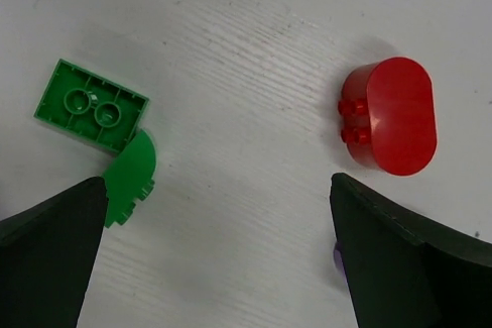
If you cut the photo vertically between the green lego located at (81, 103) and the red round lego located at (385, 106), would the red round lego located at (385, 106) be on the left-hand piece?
no
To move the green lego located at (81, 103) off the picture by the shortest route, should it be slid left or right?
left
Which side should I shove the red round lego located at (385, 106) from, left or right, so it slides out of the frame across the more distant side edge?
right
